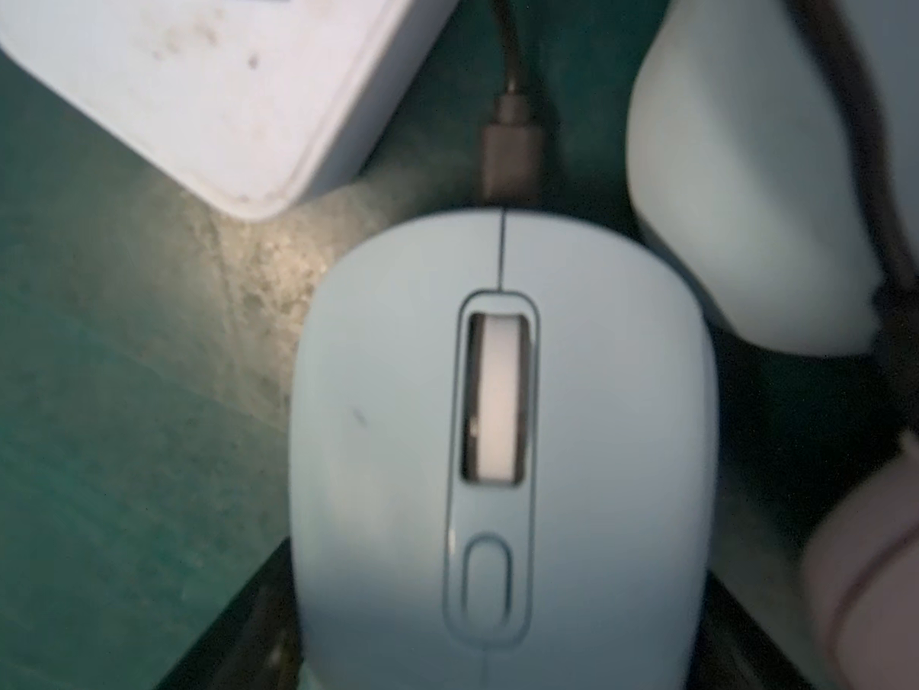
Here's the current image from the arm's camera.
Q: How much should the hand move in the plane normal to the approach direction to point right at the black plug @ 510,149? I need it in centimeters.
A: The gripper should go 0.6 centimeters to the right and 7.1 centimeters up.
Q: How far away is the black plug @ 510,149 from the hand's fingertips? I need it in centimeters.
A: It's 7.3 centimeters.
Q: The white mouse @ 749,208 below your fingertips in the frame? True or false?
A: False.
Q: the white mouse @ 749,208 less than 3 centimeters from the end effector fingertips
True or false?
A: false
